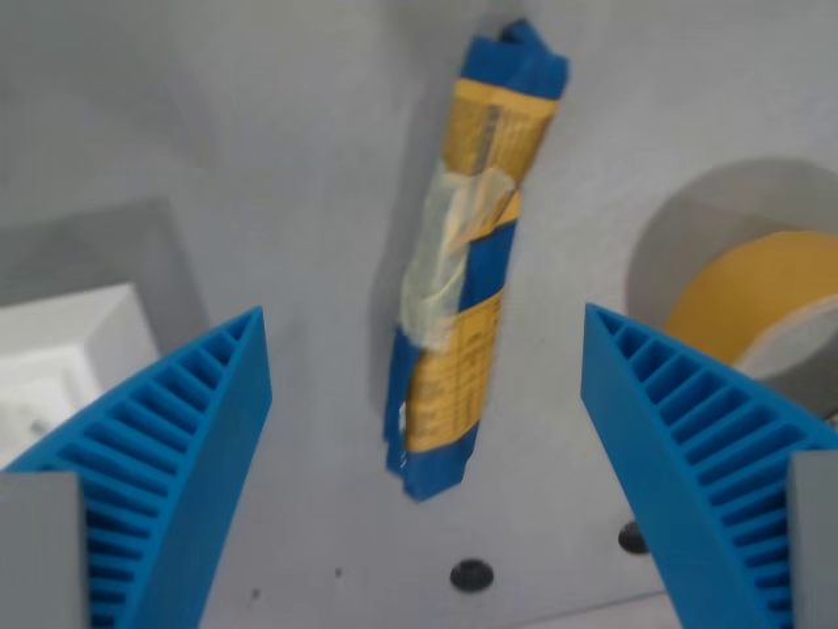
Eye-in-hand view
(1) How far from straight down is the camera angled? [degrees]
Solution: 24
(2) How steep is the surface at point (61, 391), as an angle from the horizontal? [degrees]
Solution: 13
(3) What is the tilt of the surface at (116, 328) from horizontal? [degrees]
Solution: 88
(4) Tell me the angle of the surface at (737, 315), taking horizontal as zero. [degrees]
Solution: 88
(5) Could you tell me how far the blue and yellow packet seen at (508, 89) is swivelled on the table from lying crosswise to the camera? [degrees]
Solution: 81
